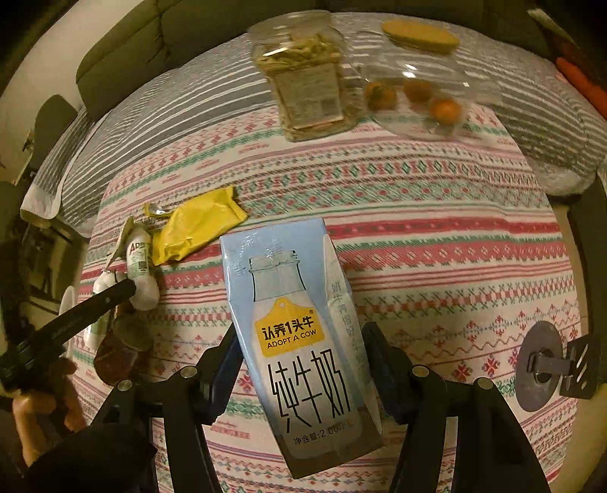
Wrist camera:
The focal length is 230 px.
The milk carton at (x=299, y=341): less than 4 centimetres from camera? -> No.
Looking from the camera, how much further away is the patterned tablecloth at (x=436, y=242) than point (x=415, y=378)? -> 10.8 centimetres.
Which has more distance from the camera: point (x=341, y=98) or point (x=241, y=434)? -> Point (x=341, y=98).
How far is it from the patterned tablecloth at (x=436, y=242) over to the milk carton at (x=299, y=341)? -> 15.2 centimetres.
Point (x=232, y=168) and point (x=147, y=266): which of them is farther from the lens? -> Point (x=232, y=168).
